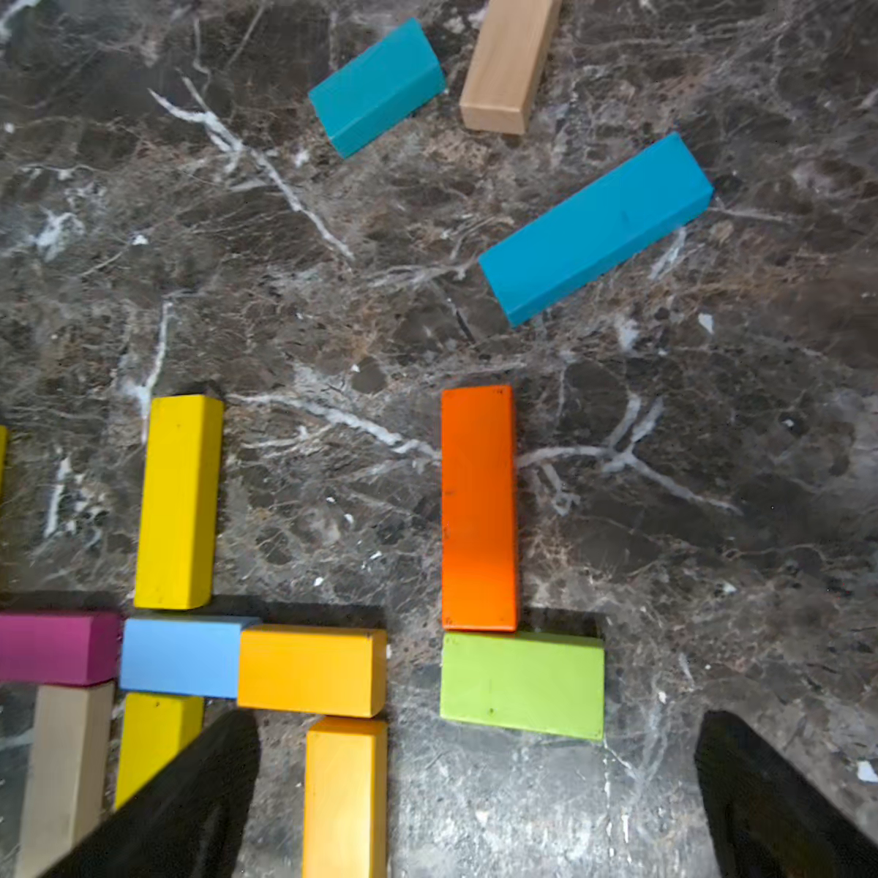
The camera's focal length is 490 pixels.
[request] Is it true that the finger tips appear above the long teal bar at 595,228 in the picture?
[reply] no
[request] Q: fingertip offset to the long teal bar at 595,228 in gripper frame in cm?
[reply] right: 5 centimeters; up: 7 centimeters; forward: 15 centimeters
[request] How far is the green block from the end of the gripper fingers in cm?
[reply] 9 centimeters
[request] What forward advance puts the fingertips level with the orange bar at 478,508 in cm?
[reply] 10 centimeters
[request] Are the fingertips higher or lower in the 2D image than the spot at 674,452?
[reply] lower
